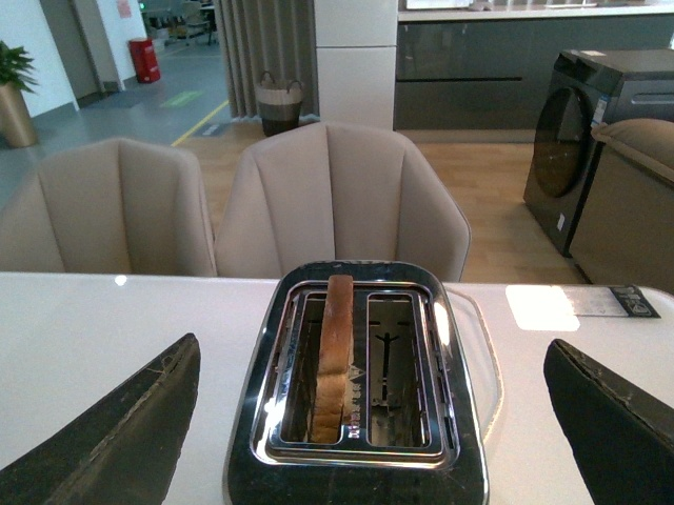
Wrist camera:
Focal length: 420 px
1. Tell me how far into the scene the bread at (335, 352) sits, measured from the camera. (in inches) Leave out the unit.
10.5
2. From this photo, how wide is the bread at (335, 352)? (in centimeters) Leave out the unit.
1.9
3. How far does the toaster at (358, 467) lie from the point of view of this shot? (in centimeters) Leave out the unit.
23.0
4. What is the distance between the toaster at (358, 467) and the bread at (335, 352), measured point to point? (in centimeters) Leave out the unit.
6.8
